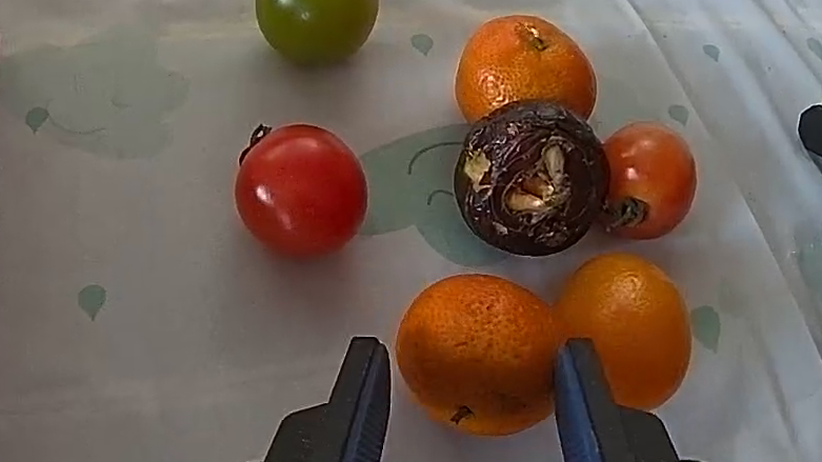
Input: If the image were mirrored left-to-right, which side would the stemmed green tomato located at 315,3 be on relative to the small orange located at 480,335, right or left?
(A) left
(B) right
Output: B
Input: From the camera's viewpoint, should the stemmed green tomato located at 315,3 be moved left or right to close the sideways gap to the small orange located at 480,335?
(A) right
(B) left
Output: A
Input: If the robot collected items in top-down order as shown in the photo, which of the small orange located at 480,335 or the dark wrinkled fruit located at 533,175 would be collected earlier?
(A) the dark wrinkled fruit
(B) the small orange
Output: A
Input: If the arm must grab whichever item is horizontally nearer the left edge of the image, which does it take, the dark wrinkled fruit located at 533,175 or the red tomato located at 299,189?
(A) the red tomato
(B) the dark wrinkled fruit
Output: A
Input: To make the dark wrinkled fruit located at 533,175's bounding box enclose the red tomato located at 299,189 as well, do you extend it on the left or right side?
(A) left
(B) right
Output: A
